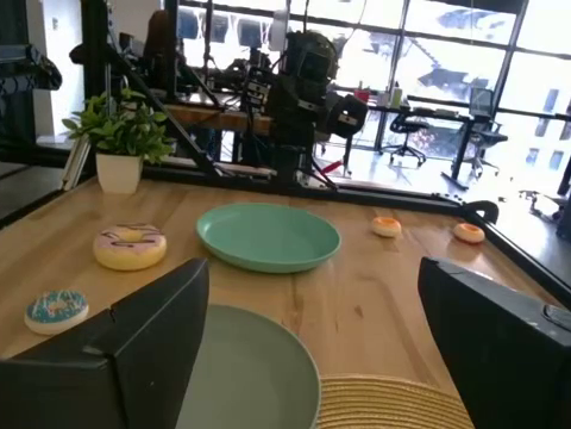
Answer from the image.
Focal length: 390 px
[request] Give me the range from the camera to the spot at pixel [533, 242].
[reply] Somewhere near 3088 millimeters.
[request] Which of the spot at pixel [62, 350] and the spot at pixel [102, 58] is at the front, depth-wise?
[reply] The spot at pixel [62, 350], by the look of it.
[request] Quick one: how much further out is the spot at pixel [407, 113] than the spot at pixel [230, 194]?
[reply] The spot at pixel [407, 113] is 3557 millimeters farther back.
